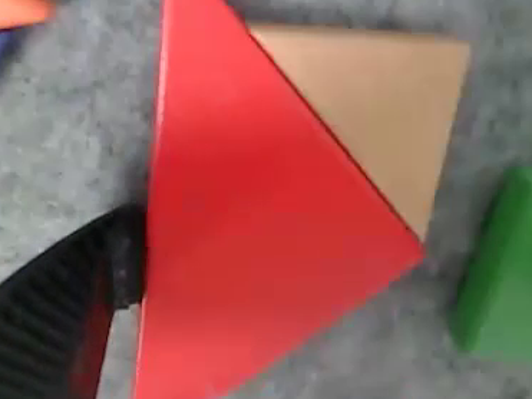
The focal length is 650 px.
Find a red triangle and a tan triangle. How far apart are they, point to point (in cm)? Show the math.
Red triangle: at (273, 238), depth: about 10.9 cm
Tan triangle: at (385, 91), depth: about 10.1 cm
Gap in the image plane: about 2.9 cm
Depth gap = 10.9 - 10.1 = 0.8 cm
Straight-line distance = sqrt(gap in the image plane^2 + depth gap^2) = sqrt(2.9^2 + 0.8^2) = 3.0 cm
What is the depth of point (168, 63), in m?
0.097
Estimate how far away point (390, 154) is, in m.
0.104
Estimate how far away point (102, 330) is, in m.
0.103
